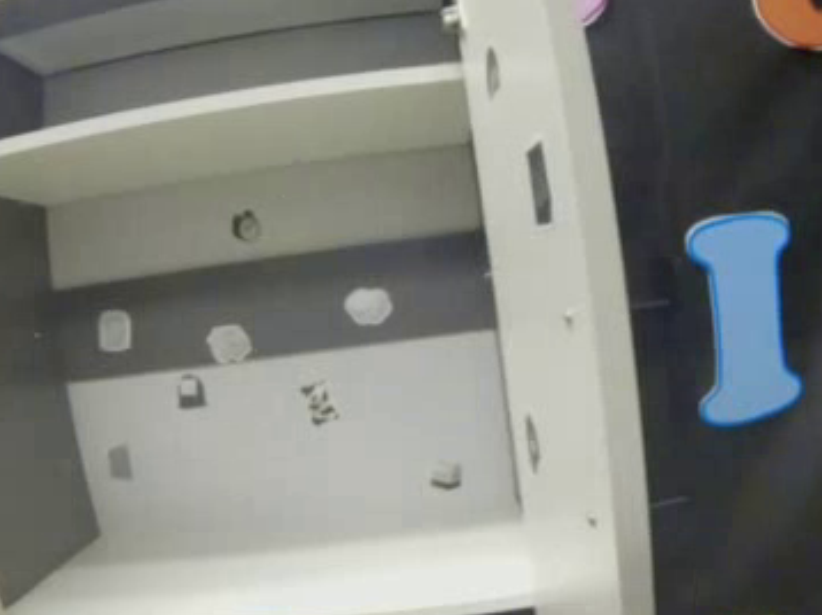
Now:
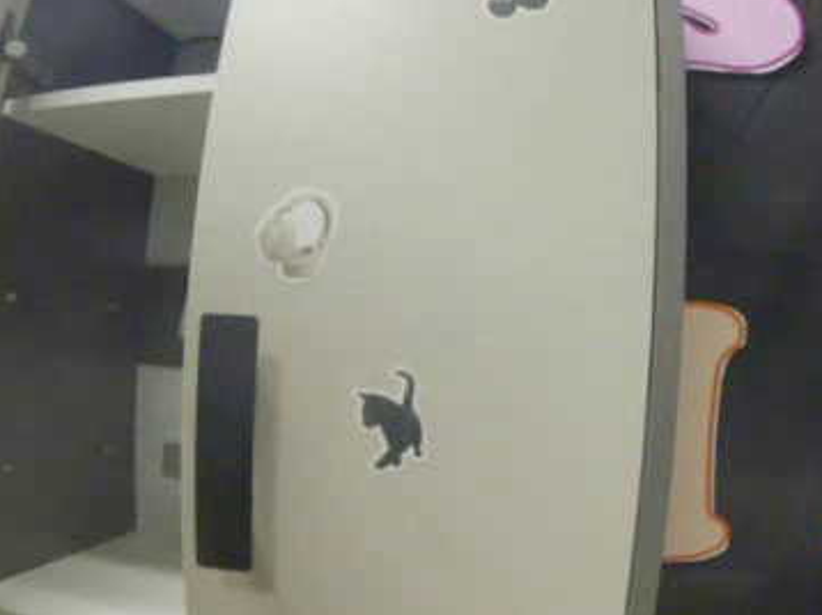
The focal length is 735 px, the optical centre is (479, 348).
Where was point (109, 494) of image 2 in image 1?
[74, 504]
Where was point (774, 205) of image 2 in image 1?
hidden
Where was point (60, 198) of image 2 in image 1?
out of view
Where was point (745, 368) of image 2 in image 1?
hidden
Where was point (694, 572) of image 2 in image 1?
hidden
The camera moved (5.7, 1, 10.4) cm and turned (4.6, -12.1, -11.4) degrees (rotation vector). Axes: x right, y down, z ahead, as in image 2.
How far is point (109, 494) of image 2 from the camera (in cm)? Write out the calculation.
In image 1: (74, 504)
Lens distortion: too large to triangulate
Estimated depth ≈ 69.2 cm
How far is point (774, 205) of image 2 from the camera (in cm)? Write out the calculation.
In image 1: hidden, so can't triangulate
Estimated depth ≈ 73.4 cm
